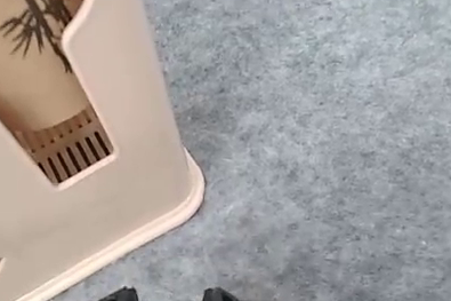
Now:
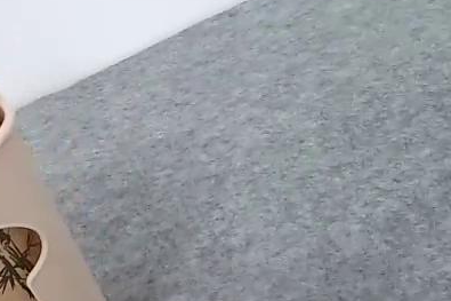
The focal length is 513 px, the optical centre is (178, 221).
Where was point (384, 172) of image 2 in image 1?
out of view
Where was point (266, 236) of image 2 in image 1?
[387, 48]
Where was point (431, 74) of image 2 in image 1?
out of view
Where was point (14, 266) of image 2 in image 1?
[43, 10]
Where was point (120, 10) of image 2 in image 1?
out of view
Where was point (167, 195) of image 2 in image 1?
out of view
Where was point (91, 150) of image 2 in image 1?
out of view
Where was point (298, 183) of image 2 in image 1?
out of view
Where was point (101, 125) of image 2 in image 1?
out of view
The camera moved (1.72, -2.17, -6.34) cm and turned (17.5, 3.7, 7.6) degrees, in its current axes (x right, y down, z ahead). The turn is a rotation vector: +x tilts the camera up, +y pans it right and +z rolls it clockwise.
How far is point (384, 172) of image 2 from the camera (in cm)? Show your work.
Match in image 1: out of view, so can't triangulate
Estimated depth ~ 31.3 cm
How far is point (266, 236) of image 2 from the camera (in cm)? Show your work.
Match in image 1: (387, 48)
Lens distortion: small
Corrected for the turn = (387, 48) rotated by (-17.5, -3.7, -7.6) degrees = (326, 191)
Shift in x = 326 - 266 = 60 px
Pixels from centre = 326 - 178 = 148 px
Depth = (focal length * move right - pixels from centre * move ahead) / shift = (513 * 1.72 - 148 * (-6.34)) / 60 = (882.36 - (-938.32)) / 60 = 1820.68 / 60 = 30.3 cm
